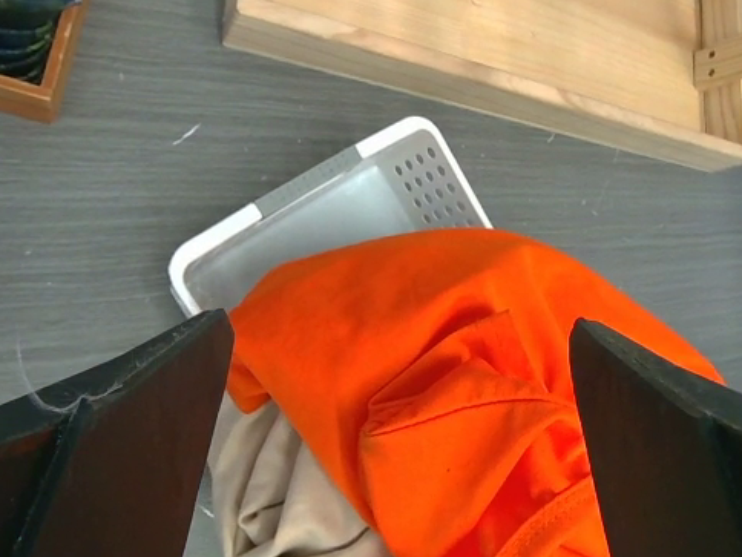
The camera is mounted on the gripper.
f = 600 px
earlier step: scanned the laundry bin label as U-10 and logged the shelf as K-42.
Q1. How far must you still advance to be level with the orange t-shirt at x=453, y=395 (meters)?
A1. 0.032 m

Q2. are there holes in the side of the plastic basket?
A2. yes, there are

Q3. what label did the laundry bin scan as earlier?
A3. U-10

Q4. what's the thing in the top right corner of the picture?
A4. it's a light wooden tray or box with raised sides.

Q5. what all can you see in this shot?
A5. a white and grey plastic basket, some orange fabric, some beige fabric, a light wooden tray or box, part of a small brown wooden box with something dark in it, and the dark gripper fingers, all over a grey wood-grain surface.

